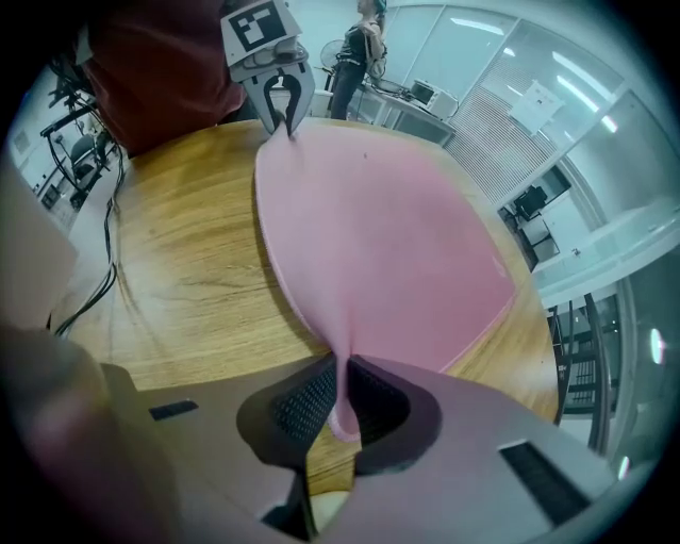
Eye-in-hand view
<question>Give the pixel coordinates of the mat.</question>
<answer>(371, 234)</answer>
